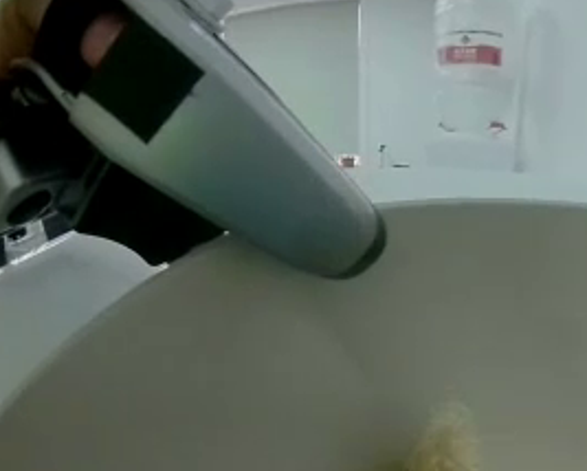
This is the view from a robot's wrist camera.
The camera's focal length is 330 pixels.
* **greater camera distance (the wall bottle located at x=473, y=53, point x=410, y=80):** point x=410, y=80
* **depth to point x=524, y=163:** 845 millimeters
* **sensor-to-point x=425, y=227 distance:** 98 millimeters
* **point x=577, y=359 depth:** 77 millimeters
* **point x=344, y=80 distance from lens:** 3731 millimeters
